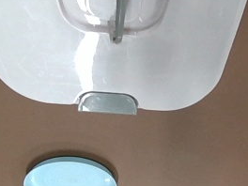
Q: Estimate, in the real 3D scene, the distance from the point at [138, 83] to the point at [57, 149]. Measure in centimeters.
A: 37.7 cm
Q: Of the point at [138, 83] and the point at [240, 102], which is a longer way from the camera?
A: the point at [240, 102]
Q: I'd like to know the distance between the point at [198, 71] and the point at [240, 102]. Measure in centimeters.
A: 27.2 cm
Q: Report the depth value at the point at [198, 71]. Measure in centimeters.
A: 38.1 cm
Q: Find the depth of the point at [141, 60]. Measure in centimeters.
A: 37.5 cm
Q: Estimate how far the point at [205, 47] lies from the point at [141, 60] in the physical scene. Measure in centimeters.
A: 6.6 cm
